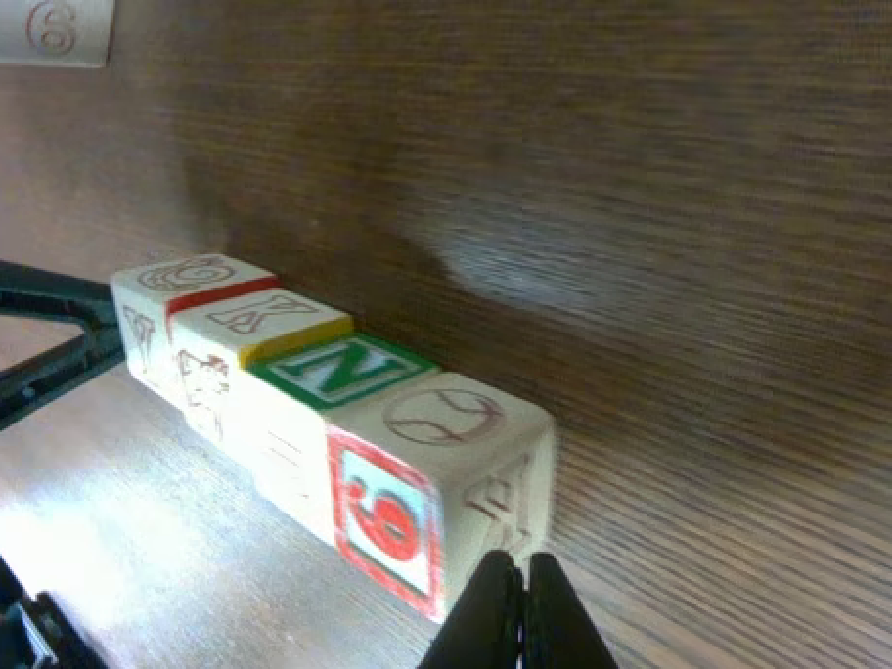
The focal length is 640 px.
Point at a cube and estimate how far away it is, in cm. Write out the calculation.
Location: (159, 290)
Opposite edges: (128, 367), (214, 255)
Size in pixels = √((214 − 128)² + (367 − 255)²) = 141 px
Physical size ≈ 3.6 cm
Depth = focal length × physical size / size in pixels = 640 × 3.6 / 141 = 16.3 cm
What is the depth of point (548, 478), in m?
0.121
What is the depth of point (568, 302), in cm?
10.9
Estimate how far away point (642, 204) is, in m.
0.095
